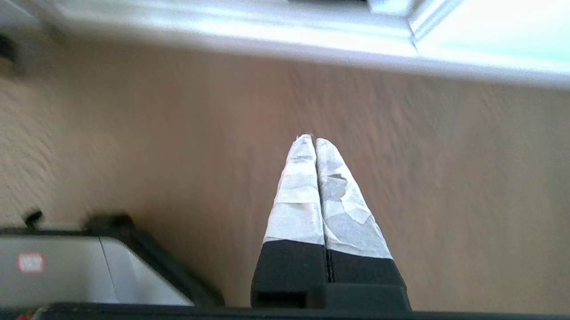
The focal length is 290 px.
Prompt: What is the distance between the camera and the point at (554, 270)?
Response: 29.6 inches

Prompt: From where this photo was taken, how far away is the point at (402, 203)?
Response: 29.1 inches

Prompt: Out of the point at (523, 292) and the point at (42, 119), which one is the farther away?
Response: the point at (523, 292)

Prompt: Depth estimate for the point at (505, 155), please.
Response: 30.5 inches

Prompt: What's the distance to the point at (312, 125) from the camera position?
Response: 29.0 inches

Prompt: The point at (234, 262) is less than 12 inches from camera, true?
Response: no

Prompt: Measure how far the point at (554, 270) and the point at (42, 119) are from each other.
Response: 51.7 inches

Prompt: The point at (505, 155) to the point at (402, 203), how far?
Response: 12.9 inches

